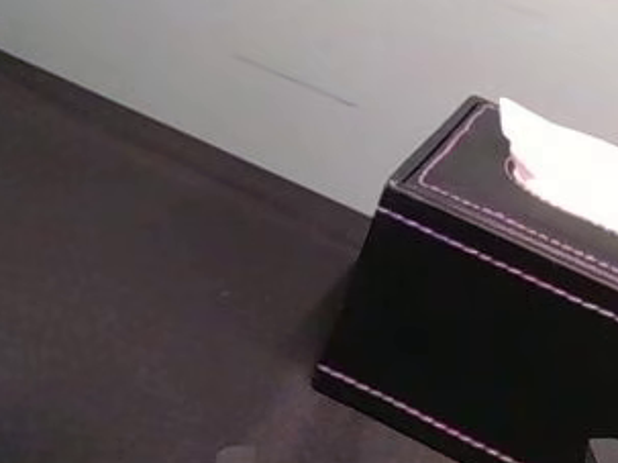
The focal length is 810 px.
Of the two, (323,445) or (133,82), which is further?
(133,82)

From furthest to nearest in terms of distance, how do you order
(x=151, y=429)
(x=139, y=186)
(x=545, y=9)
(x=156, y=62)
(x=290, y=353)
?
(x=156, y=62) > (x=545, y=9) > (x=139, y=186) > (x=290, y=353) > (x=151, y=429)

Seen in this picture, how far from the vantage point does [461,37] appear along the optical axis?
2.089 ft

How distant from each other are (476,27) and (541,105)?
81 mm

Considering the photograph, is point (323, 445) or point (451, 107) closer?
point (323, 445)

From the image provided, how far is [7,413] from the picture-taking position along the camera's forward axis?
0.881 ft

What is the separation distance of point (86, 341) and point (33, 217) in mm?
83

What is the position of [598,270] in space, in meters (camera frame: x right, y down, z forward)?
(0.094, 0.013, 0.254)

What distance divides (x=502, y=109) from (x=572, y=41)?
0.34 meters

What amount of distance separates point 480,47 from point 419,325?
0.41 meters

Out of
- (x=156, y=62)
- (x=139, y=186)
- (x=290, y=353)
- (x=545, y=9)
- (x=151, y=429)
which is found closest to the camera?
(x=151, y=429)

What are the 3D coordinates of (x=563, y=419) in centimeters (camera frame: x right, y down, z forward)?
(8.9, 6.5, 27.4)

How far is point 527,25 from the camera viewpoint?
612 millimetres

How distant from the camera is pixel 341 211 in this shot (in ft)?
1.44

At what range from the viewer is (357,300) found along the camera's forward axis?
0.29 metres

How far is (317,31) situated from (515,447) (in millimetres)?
474

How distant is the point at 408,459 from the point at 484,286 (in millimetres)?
76

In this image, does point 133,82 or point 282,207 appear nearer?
point 282,207

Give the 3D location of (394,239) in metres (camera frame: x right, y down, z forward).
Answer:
(0.030, 0.003, 0.275)

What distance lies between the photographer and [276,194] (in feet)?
1.43

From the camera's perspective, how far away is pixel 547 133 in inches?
11.88

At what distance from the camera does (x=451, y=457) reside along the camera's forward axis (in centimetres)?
30.2

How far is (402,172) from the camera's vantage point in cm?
27.7
